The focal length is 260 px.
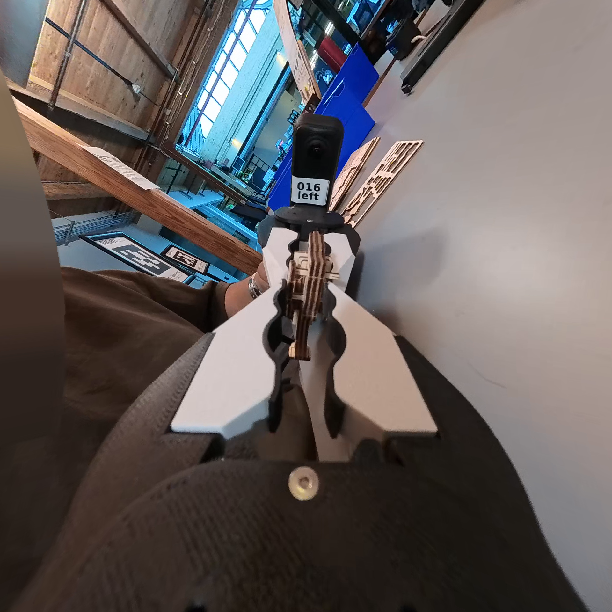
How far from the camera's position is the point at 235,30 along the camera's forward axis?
498.1 centimetres

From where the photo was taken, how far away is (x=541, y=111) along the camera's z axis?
0.579 ft

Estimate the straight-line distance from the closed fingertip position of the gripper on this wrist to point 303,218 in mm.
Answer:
125

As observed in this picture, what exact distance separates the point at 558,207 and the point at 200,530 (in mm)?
197

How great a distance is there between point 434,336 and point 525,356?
4.9 centimetres

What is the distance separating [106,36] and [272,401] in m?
5.388

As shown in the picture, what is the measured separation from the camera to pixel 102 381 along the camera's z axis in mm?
254

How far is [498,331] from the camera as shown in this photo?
0.424ft

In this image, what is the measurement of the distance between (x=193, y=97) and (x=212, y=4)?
1.354m

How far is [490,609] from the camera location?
0.037m

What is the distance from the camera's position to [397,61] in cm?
68.7

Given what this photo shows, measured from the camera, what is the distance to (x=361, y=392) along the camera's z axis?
7.2 centimetres

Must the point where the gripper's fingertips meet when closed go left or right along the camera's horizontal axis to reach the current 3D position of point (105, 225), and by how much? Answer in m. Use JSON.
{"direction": "left", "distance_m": 3.552}

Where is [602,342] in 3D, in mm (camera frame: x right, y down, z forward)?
(111, 14, 96)

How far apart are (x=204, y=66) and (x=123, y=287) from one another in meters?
6.353

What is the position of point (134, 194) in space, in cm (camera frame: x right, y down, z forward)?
(-117.4, -76.1, 175.3)

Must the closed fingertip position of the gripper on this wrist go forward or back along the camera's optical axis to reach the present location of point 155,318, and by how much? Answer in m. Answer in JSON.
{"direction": "forward", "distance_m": 0.197}

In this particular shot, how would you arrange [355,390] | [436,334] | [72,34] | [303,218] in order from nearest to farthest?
[355,390], [436,334], [303,218], [72,34]

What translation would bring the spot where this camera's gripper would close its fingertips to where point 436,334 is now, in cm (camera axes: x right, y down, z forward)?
(8.1, 3.2, 0.6)

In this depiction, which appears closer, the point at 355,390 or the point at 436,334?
the point at 355,390

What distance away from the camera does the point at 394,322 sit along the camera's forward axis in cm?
19.7

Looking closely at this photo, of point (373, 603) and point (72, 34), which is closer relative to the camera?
point (373, 603)

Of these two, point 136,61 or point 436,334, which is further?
point 136,61

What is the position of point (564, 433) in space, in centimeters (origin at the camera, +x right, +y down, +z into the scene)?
(9.3, 4.6, 9.3)

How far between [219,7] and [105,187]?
5.051 meters

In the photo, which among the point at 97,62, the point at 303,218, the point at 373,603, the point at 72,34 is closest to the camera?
the point at 373,603

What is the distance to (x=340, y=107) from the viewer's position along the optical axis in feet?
1.703
